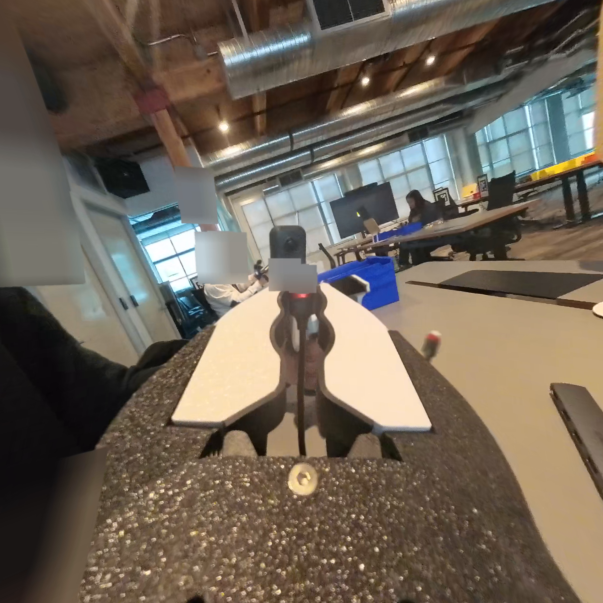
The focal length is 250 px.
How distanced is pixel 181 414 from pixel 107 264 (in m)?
3.634

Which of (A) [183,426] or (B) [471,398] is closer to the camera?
(A) [183,426]

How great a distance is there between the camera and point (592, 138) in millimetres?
4916

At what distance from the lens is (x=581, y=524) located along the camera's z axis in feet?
0.439

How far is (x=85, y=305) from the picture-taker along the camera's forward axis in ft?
8.005

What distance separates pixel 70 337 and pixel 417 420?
43.7 centimetres

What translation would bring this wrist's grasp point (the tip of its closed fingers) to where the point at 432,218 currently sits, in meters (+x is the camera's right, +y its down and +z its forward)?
(1.820, -1.145, 3.377)

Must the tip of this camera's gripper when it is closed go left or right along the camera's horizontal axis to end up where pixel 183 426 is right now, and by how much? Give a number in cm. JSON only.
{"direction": "left", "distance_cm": 2.8}

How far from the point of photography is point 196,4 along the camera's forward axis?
7.784 feet

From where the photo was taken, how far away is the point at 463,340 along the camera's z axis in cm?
33.8

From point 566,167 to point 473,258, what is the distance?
221.9 cm

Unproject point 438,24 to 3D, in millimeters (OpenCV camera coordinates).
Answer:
(1376, -2784, 2544)

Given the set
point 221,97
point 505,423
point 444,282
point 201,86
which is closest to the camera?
point 505,423

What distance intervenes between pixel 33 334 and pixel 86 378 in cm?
7.7

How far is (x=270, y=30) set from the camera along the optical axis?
218.9 cm

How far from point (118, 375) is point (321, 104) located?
5493 millimetres

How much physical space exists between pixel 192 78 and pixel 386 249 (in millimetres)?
3091

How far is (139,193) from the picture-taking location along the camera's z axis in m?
3.996

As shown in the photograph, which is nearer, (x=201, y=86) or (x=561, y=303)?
(x=561, y=303)

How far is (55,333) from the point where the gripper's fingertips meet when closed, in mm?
355

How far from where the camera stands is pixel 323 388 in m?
0.071

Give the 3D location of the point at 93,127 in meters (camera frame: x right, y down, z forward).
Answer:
(-2.154, -1.803, 2.619)

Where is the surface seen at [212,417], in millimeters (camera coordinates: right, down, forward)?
(-22, 29, 63)

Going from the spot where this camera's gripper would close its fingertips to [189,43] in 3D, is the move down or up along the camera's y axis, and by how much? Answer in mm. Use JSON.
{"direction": "up", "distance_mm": 2691}

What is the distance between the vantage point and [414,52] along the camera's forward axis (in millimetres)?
3943

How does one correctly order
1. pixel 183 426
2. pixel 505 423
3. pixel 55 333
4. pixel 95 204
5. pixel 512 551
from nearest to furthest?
pixel 512 551
pixel 183 426
pixel 505 423
pixel 55 333
pixel 95 204

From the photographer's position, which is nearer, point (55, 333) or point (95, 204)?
point (55, 333)
